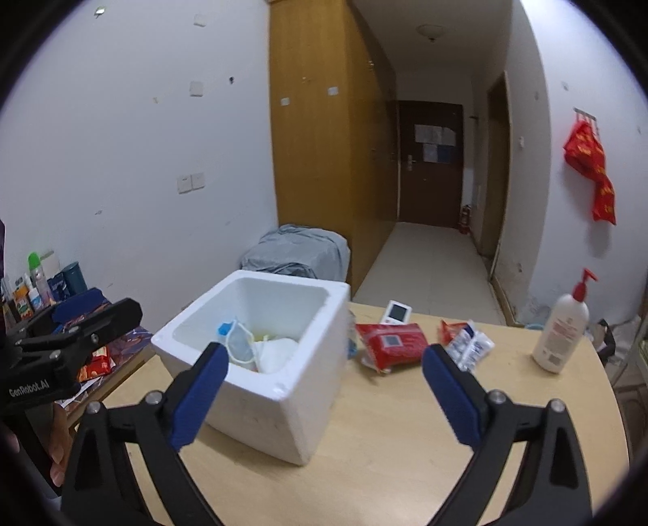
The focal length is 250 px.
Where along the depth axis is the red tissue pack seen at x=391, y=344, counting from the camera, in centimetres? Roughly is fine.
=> Looks like 35 centimetres.
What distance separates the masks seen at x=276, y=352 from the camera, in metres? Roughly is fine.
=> Its depth is about 0.30 metres.
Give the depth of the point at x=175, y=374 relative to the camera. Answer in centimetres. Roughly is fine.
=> Estimated at 23 centimetres.
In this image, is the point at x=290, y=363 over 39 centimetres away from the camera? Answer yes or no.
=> no
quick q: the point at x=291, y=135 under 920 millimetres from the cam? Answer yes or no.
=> no
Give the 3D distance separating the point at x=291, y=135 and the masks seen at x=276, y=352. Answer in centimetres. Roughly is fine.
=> Estimated: 165 centimetres.
